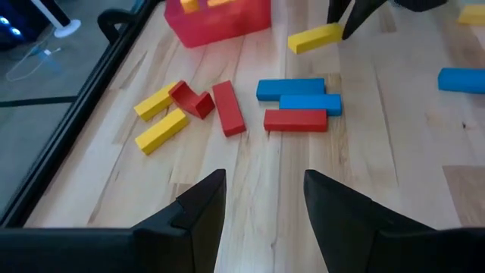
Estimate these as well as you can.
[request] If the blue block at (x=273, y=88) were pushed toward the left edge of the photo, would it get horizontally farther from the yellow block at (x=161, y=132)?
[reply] no
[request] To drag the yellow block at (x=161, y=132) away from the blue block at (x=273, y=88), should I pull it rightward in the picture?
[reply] no
